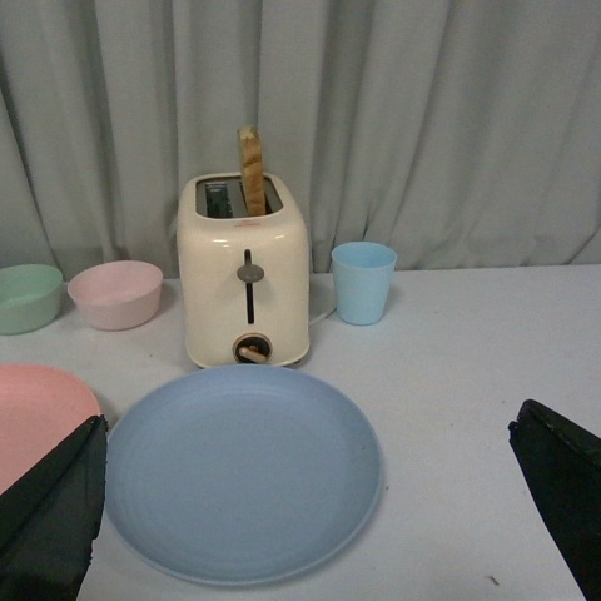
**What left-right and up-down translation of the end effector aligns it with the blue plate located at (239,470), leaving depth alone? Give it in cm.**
Roughly 1.7 cm to the left and 26.0 cm down.

